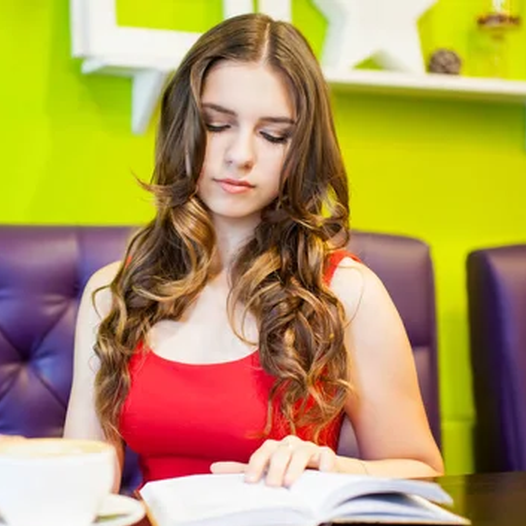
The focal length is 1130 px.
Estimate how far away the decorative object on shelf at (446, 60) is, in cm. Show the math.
Endpoints: (428, 61), (461, 61)
Real span ≈ 7.8 cm
Span in pixels = 461 - 428 = 33 px
Depth = focal length · real span / span in pixels = 1130 · 7.8 / 33 = 267.1 cm
